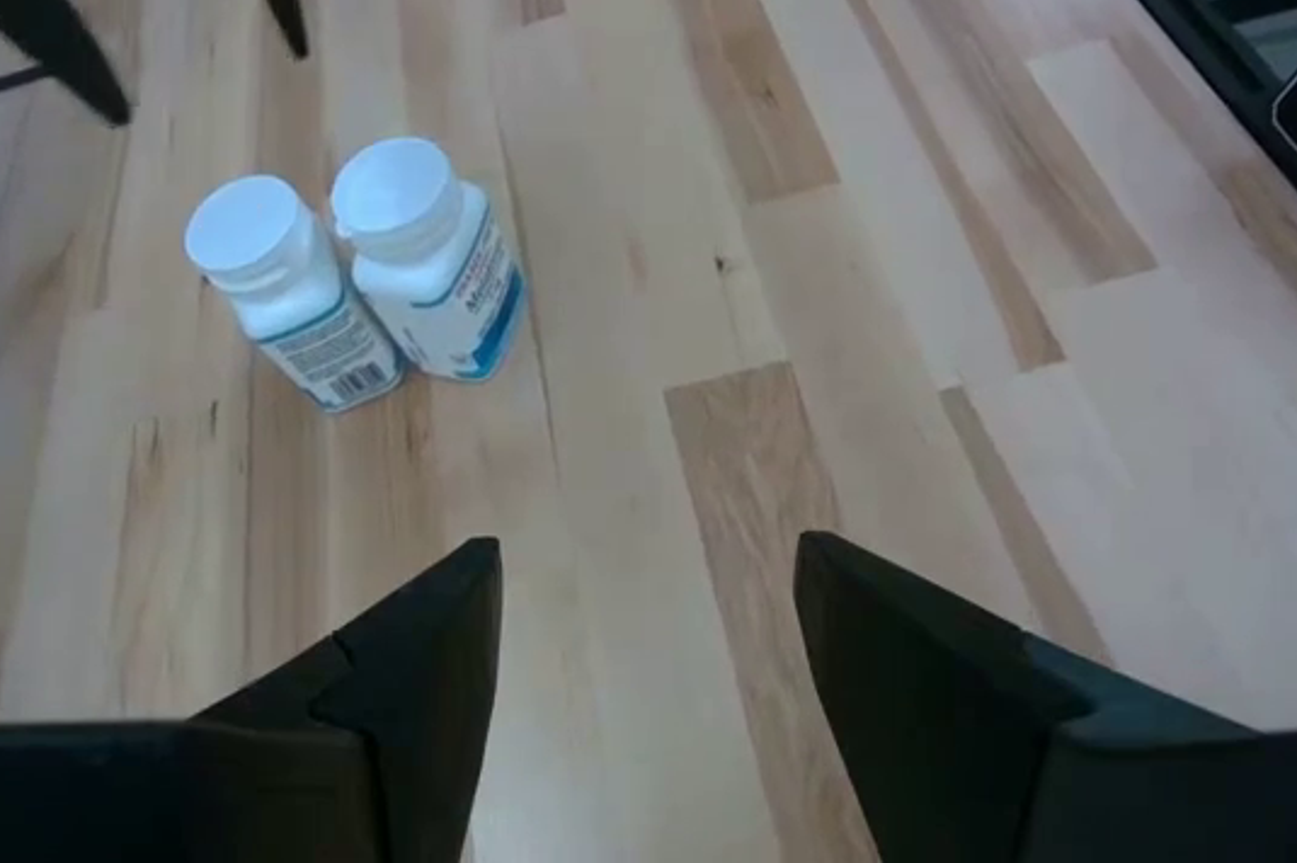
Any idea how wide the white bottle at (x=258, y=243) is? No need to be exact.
approx. 0.04 meters
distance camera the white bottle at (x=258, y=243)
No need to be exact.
approx. 0.24 meters
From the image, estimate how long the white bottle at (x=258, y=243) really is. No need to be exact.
approx. 0.09 meters
